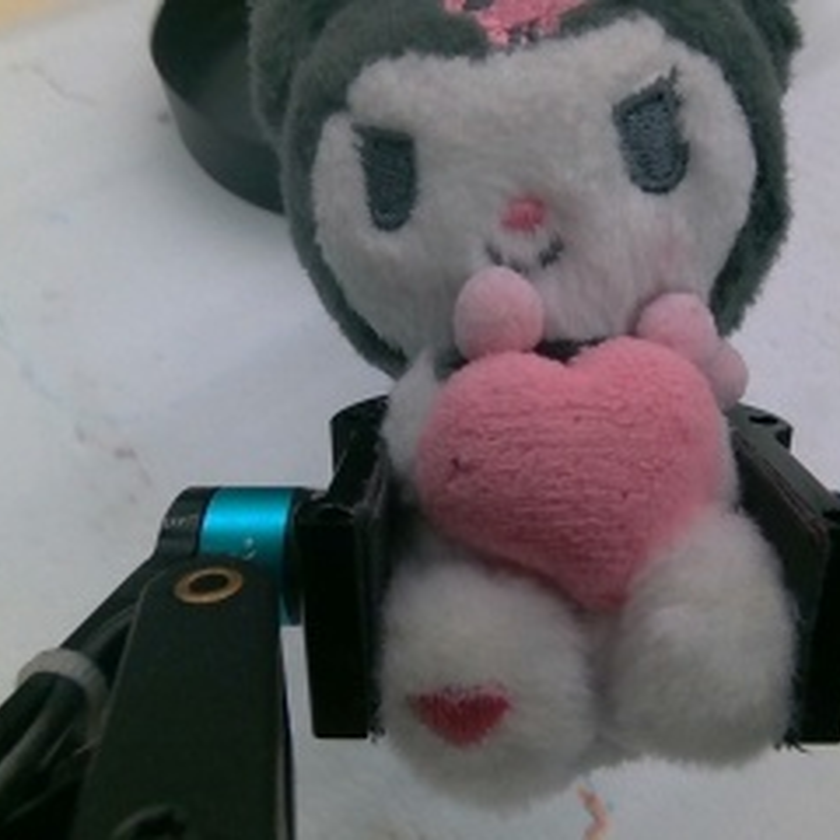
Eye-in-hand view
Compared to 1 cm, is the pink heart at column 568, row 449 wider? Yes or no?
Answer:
Yes.
